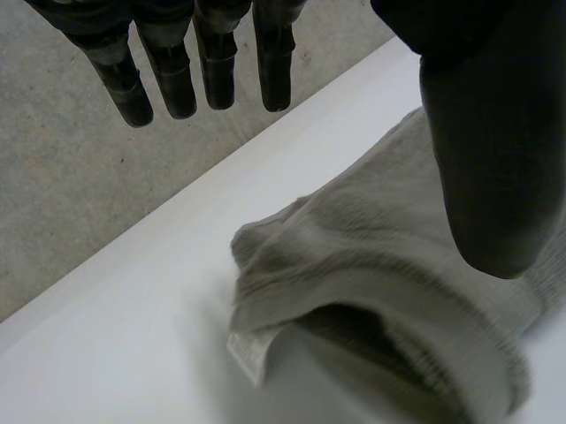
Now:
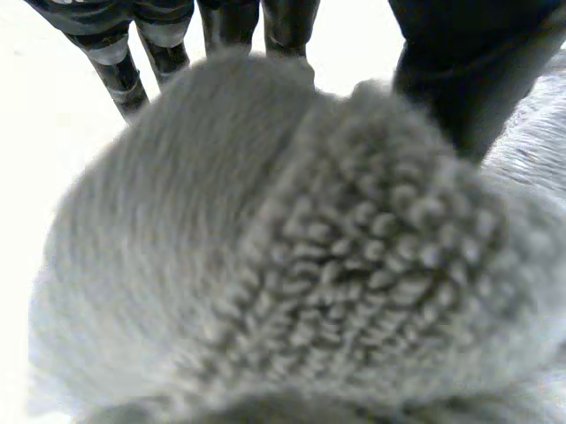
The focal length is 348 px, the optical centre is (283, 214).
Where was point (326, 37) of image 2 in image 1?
out of view
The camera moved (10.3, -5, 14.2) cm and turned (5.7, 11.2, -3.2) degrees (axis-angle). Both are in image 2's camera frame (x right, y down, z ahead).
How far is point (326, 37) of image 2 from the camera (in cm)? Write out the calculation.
Match in image 1: out of view, so can't triangulate
Depth ~ 81.7 cm
